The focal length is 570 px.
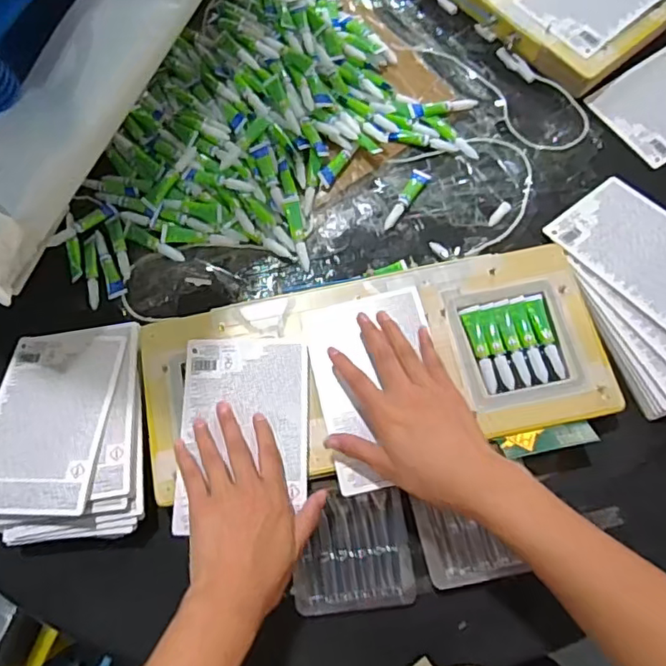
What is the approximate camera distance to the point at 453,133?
2.091ft

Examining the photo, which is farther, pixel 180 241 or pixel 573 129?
pixel 573 129

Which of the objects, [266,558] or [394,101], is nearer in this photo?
[266,558]

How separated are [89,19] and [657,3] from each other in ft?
2.10

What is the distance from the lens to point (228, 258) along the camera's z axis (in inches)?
23.69

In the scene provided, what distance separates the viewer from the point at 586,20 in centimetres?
64.6

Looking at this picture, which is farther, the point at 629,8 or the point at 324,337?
the point at 629,8

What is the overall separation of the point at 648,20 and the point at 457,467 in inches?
22.92

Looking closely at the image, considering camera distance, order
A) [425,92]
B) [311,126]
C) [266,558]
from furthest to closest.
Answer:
[425,92] → [311,126] → [266,558]

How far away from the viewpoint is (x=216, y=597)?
406 millimetres

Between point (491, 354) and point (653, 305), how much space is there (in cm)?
17.1

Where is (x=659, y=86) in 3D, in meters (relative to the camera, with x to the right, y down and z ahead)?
(0.390, -0.299, 0.676)

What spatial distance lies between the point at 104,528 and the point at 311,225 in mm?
352

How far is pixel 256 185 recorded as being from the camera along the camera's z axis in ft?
1.98

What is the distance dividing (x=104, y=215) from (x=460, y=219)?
39.5 cm

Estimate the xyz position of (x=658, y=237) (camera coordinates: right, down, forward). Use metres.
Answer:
(0.337, -0.104, 0.607)

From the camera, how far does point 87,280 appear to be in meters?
0.59

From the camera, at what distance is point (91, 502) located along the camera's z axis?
0.49 meters

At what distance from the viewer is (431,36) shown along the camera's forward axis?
68.8 centimetres

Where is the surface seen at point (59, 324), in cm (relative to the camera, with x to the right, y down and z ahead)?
(-28.4, -1.1, 57.2)

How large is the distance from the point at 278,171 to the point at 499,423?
33.9 cm

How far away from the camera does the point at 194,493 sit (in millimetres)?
458

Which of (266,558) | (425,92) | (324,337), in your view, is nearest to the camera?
(266,558)
